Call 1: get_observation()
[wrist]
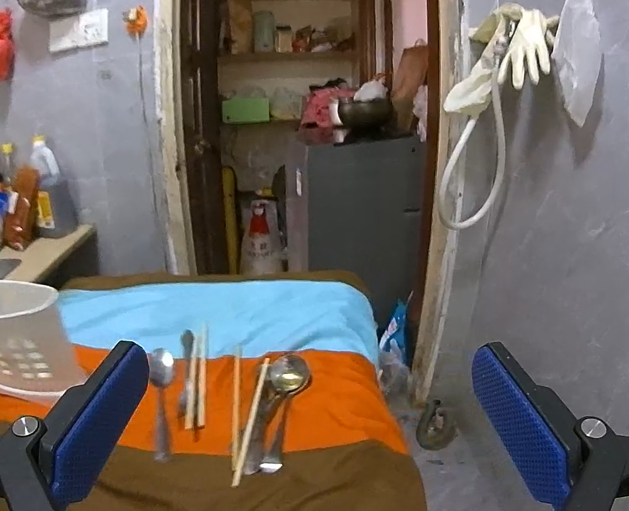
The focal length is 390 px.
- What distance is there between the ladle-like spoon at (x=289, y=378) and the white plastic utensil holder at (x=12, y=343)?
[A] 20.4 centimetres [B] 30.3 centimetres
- [B]
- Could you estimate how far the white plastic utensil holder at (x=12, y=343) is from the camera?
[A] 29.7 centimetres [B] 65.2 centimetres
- [A]
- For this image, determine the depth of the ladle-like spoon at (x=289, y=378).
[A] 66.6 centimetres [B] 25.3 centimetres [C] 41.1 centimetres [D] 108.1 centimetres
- [C]
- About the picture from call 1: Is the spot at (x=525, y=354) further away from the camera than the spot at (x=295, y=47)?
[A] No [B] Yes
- [A]
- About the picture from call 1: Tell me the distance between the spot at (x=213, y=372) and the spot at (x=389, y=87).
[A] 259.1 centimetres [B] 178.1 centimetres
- [B]
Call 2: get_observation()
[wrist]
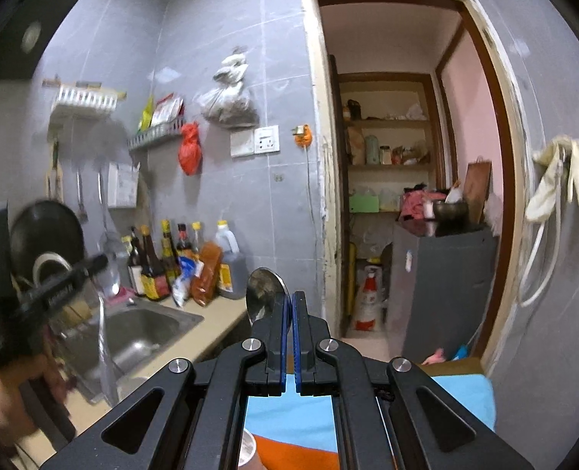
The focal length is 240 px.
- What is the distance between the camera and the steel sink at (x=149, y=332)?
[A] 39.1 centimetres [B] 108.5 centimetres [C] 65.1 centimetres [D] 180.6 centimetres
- [C]
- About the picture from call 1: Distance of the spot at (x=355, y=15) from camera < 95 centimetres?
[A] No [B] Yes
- [A]
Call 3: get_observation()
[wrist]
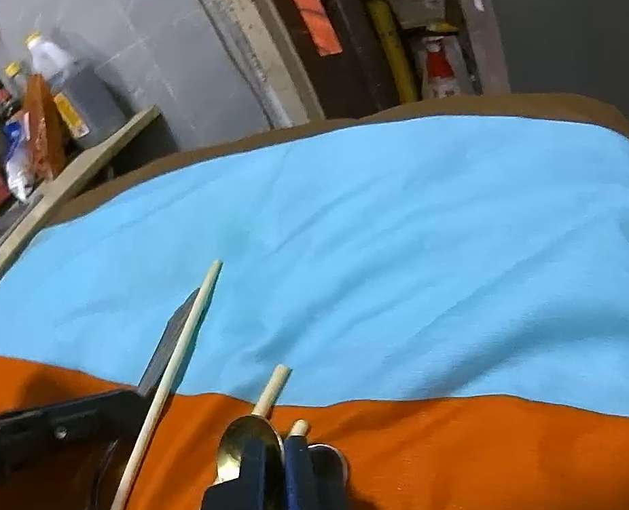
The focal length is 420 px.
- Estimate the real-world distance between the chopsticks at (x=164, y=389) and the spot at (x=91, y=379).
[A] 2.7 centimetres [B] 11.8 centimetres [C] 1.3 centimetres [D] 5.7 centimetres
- [D]
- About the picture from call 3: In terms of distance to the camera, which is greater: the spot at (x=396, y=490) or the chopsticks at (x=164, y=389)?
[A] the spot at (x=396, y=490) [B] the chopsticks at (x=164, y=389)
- [B]
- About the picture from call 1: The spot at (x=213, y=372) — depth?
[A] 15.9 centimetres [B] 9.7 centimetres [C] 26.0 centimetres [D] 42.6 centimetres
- [D]
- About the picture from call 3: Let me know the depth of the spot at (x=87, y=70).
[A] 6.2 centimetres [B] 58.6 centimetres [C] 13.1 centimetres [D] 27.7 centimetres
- [B]
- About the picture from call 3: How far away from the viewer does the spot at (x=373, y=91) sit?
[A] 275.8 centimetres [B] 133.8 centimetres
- [B]
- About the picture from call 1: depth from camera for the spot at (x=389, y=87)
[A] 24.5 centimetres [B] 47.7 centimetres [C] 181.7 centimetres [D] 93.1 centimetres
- [C]
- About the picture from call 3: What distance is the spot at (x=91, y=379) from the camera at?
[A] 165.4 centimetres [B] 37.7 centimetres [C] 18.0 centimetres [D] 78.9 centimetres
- [C]
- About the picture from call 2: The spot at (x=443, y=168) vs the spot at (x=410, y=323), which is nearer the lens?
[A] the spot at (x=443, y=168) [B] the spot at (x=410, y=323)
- [B]
